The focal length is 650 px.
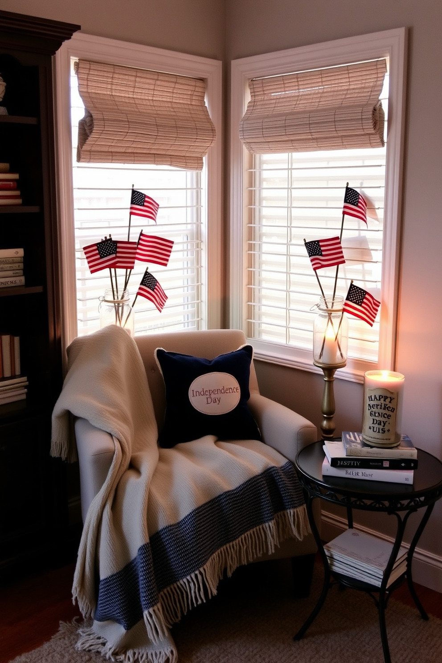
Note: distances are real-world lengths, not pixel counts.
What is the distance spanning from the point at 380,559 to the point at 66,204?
6.08 feet

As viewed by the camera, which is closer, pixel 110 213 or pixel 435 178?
pixel 435 178

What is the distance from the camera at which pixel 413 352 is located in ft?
8.50

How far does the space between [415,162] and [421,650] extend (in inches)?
69.7

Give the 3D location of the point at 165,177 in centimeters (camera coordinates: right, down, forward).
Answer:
(-27, -74, 312)

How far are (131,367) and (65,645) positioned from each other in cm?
103

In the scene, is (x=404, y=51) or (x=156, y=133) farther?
(x=156, y=133)

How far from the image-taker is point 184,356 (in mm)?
2705

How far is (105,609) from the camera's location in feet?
6.91

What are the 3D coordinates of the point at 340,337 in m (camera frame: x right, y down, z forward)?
(0.49, 0.02, 2.67)

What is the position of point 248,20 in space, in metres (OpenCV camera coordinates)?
(0.13, -1.47, 3.06)

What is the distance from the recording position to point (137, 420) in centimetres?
255

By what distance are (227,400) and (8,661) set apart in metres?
1.20

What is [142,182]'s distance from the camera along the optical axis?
3.03m

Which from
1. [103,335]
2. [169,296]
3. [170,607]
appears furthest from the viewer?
[169,296]

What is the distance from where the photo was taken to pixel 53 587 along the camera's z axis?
2.57 meters

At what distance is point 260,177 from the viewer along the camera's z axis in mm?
3160

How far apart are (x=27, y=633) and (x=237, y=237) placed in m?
1.98

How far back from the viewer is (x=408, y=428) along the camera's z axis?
2.63 m

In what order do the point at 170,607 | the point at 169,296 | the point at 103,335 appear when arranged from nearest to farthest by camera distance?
the point at 170,607
the point at 103,335
the point at 169,296

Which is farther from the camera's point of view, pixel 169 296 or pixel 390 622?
pixel 169 296

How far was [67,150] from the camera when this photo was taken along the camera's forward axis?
8.86 ft

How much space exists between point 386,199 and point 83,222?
129 centimetres
